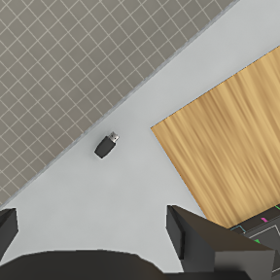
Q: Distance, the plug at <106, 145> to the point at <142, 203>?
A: 2.8 inches
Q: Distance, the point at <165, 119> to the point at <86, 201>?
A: 4.4 inches
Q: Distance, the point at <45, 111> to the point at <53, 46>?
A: 10.9 inches
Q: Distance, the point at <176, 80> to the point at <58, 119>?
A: 39.5 inches
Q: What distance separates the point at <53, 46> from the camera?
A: 43.2 inches
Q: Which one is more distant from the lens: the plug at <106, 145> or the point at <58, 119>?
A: the point at <58, 119>
